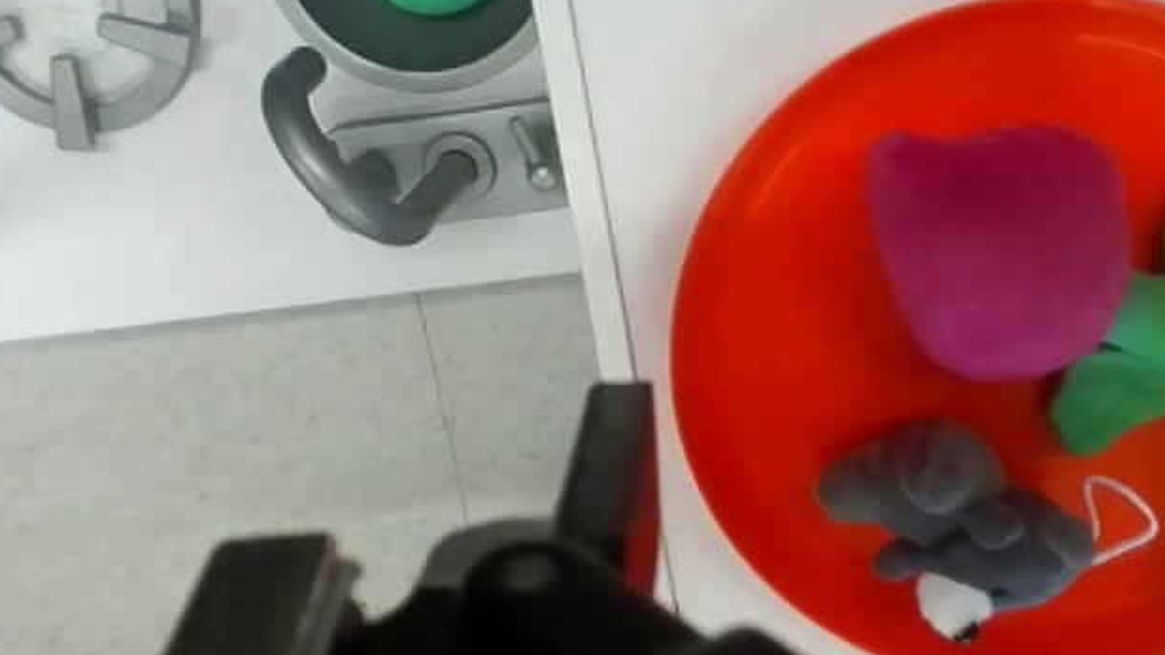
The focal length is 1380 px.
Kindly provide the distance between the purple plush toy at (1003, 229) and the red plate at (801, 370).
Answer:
7.6 centimetres
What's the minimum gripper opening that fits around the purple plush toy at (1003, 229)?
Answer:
5.8 centimetres
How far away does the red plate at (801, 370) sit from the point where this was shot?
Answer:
36.0 centimetres
